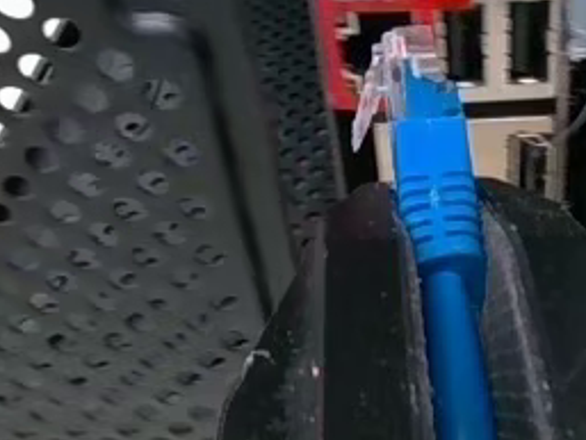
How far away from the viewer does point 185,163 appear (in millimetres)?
128

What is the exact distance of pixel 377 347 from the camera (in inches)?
2.57

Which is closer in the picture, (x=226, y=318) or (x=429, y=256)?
(x=429, y=256)

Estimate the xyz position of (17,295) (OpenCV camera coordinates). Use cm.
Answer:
(-4.4, 1.2, 15.0)

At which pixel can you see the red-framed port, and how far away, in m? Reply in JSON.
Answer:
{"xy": [356, 46], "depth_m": 0.113}

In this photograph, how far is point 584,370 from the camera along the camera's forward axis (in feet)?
0.206

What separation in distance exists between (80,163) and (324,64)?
3.9 cm

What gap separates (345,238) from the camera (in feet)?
0.250

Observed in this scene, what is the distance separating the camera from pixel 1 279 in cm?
14.7

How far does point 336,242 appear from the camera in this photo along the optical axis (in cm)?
7.6

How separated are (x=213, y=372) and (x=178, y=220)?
3.8cm

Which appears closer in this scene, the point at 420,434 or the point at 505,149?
the point at 420,434

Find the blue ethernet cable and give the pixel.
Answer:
(443,270)

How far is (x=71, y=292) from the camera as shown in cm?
14.9

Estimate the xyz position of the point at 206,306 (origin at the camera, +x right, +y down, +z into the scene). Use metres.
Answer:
(-0.014, 0.014, 0.149)

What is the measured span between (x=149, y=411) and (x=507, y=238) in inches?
4.39

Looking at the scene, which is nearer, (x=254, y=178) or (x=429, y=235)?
(x=429, y=235)

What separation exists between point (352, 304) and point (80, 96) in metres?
0.065

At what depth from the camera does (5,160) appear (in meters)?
0.129
